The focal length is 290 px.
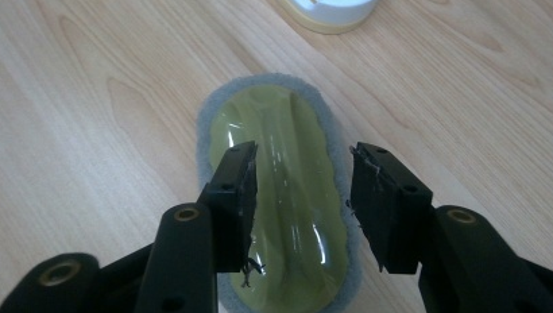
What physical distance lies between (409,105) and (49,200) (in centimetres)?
22.8

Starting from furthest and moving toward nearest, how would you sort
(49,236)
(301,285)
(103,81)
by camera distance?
(103,81) > (49,236) > (301,285)

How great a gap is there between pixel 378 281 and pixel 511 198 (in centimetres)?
10.1

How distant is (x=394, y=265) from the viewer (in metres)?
0.076

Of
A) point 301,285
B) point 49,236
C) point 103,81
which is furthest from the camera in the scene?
point 103,81

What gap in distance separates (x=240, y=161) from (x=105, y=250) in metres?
0.124

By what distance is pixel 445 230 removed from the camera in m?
0.063

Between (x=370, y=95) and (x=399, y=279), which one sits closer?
(x=399, y=279)

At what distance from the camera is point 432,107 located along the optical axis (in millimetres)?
193

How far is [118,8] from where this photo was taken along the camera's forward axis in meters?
0.199

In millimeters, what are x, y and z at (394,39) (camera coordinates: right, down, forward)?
(83, -82, 204)

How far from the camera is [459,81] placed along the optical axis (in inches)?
7.82

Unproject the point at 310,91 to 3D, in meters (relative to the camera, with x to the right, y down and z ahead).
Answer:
(0.020, -0.038, 0.170)

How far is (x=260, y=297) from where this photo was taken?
0.415ft

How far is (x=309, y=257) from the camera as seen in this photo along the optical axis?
0.424 ft

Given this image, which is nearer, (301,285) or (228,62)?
(301,285)

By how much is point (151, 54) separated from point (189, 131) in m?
0.060

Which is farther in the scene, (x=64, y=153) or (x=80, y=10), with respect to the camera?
(x=80, y=10)

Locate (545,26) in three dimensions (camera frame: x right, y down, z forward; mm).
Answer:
(196, -95, 212)

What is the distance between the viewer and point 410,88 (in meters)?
0.196

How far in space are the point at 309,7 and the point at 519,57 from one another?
0.154m

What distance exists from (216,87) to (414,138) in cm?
13.2

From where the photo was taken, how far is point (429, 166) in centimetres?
18.5
